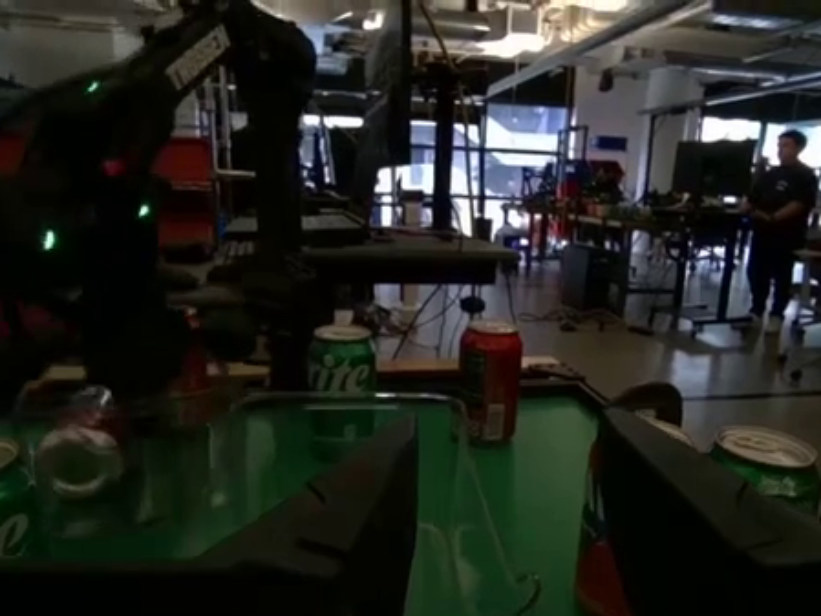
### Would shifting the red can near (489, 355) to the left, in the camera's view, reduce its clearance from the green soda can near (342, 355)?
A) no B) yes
B

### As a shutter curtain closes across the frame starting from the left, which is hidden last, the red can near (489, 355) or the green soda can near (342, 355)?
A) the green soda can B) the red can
B

